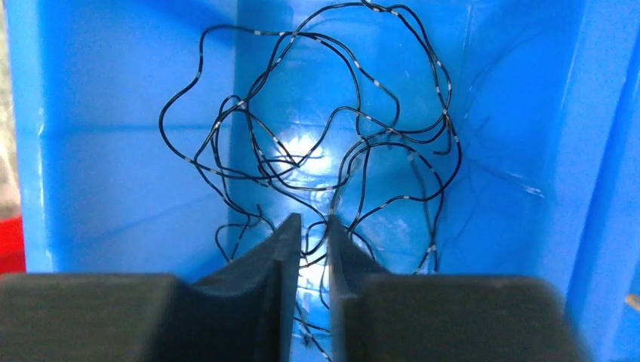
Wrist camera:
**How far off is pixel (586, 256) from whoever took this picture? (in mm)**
69 millimeters from the camera.

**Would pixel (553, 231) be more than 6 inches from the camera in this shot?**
No

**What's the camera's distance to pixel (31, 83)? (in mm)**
The depth is 90 millimeters.

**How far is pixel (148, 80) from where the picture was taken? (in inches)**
4.9 inches, roughly.

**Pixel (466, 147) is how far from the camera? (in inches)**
Around 6.3 inches.

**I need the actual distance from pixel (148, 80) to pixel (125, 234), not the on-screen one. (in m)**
My estimate is 0.060 meters.

